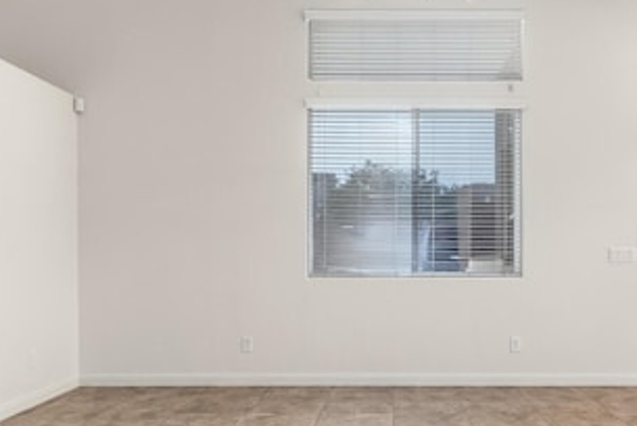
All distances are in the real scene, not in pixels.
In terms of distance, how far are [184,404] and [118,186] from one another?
6.64 ft

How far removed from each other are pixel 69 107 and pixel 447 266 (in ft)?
11.8

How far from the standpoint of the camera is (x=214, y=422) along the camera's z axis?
436cm

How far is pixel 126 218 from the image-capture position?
566 centimetres

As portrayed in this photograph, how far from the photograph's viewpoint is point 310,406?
4716 mm

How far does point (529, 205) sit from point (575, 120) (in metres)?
0.86

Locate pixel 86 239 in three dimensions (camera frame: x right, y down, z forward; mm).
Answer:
(-2008, 247, 5684)

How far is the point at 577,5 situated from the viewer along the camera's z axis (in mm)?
5308

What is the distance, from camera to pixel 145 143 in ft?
18.7

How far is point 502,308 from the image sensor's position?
5.23 meters

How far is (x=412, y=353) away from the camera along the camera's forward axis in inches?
209

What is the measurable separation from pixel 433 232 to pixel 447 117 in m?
1.03

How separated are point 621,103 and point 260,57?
3.22 m

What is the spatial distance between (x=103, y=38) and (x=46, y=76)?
23.3 inches

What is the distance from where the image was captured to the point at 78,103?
5715mm

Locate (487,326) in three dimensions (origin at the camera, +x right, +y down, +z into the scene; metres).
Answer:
(1.51, 1.01, 5.24)

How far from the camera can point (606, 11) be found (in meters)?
5.27

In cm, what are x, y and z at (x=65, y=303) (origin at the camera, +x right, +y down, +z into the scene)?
(-212, 79, 548)
